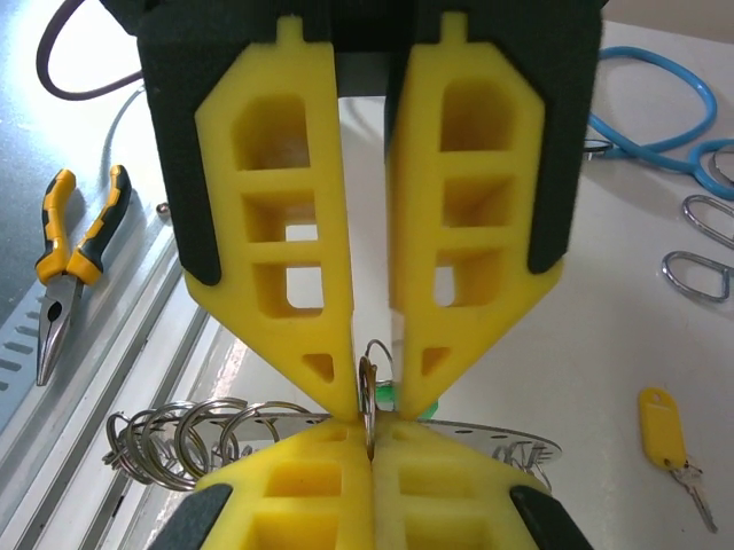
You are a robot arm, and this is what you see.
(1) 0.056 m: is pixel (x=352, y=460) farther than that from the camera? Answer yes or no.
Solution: yes
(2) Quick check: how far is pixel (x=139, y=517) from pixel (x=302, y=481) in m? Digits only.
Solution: 0.209
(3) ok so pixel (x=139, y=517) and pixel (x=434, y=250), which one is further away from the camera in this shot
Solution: pixel (x=139, y=517)
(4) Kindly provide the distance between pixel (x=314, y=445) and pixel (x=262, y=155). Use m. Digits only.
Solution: 0.049
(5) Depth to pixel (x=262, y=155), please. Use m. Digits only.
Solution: 0.075
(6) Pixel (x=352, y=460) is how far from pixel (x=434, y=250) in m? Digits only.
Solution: 0.035
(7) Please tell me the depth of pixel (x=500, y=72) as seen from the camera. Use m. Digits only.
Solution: 0.064
